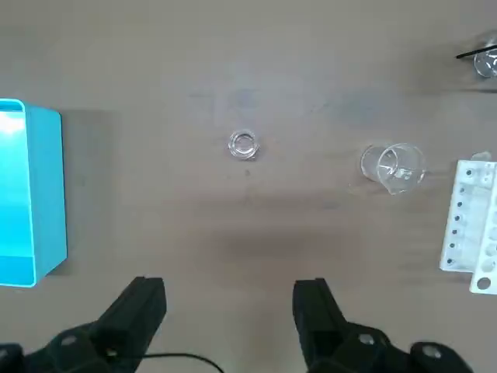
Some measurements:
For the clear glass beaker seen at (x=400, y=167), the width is 120 mm.
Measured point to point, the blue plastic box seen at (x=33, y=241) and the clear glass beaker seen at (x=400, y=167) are 679 mm apart.
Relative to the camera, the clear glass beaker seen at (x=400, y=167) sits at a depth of 571 mm.
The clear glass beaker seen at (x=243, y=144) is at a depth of 573 mm.
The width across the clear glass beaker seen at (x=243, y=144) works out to 58 mm.
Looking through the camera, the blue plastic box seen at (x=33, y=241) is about 520 mm away.
